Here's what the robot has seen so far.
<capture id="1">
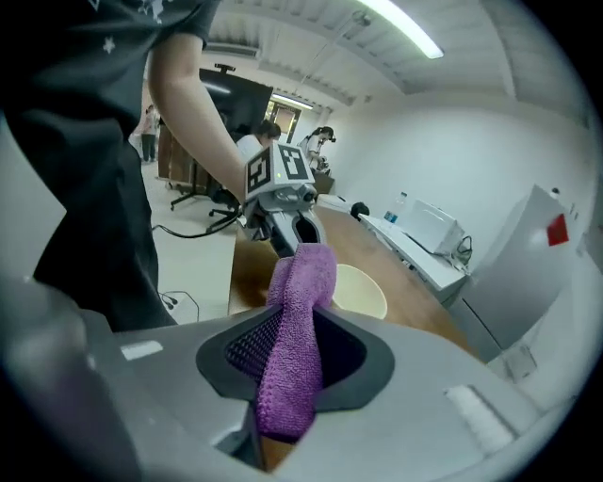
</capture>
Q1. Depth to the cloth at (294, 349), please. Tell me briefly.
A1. 0.087 m or so.

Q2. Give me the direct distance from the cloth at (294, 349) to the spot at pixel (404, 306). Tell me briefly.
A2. Roughly 0.354 m in a straight line.

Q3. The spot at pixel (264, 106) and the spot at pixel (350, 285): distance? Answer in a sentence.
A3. My estimate is 2.070 m.

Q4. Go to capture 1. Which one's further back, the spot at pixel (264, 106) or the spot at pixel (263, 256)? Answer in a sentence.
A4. The spot at pixel (264, 106) lies farther out.

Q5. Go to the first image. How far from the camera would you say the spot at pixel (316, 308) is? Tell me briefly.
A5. Looks like 0.100 m.

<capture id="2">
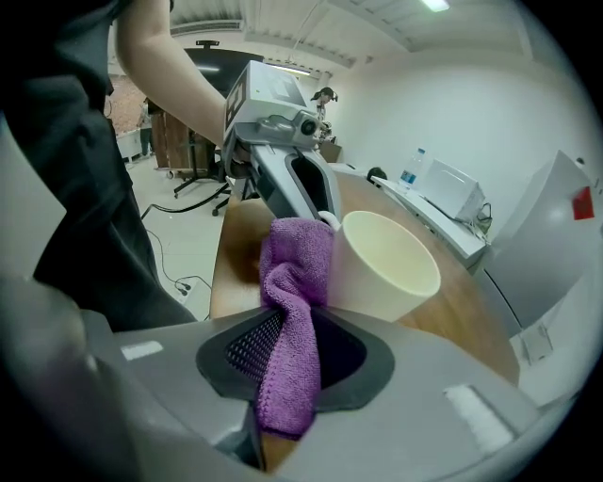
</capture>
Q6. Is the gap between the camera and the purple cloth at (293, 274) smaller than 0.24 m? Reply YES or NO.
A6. YES

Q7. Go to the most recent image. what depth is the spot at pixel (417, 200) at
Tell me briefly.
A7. About 0.619 m from the camera.

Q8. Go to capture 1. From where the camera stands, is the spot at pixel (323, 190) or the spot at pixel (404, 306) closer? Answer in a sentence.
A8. The spot at pixel (404, 306) is in front.

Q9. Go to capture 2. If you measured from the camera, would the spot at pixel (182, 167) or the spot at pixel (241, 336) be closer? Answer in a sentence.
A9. It looks like the spot at pixel (241, 336) is nearer.

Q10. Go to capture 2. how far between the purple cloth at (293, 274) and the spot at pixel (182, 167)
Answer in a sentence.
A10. I get 2.539 m.

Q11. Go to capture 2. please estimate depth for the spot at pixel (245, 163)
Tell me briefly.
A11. Roughly 0.146 m from the viewpoint.

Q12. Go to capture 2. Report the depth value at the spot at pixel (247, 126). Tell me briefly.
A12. Estimated at 0.112 m.

